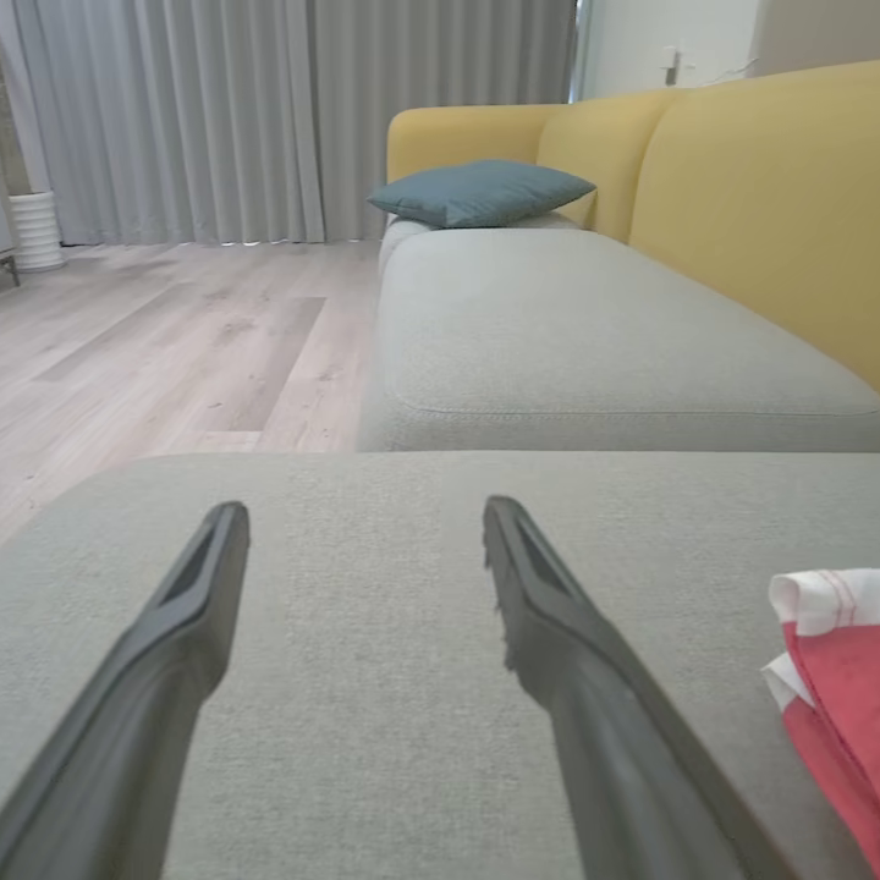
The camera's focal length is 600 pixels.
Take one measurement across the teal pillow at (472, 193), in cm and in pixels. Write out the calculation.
Actual size ≈ 65.0 cm
Edge pixels: (368, 198), (591, 189)
Apparent size = √((591 − 368)² + (198 − 189)²) = 223 px
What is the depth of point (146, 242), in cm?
371.3
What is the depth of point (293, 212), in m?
3.58
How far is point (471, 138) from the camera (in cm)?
253.4
